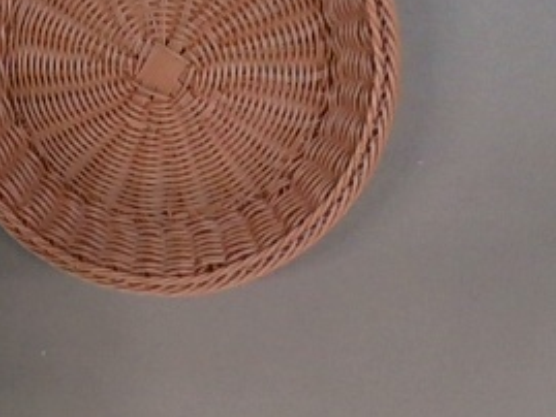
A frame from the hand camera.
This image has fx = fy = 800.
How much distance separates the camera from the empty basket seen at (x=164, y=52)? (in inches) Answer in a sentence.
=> Measured from the camera, the empty basket seen at (x=164, y=52) is 21.0 in away.
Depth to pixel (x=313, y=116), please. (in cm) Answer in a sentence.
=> Relative to the camera, pixel (x=313, y=116) sits at a depth of 55.4 cm.
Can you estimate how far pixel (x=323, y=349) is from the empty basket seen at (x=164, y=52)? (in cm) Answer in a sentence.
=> The segment joining the empty basket seen at (x=164, y=52) and pixel (x=323, y=349) has a length of 25.6 cm.
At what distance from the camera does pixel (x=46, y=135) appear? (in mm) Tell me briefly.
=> From the lens, pixel (x=46, y=135) is about 552 mm away.
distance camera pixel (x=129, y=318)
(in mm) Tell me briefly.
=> Pixel (x=129, y=318) appears at a camera distance of 613 mm.
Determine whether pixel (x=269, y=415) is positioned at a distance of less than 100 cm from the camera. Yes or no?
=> yes
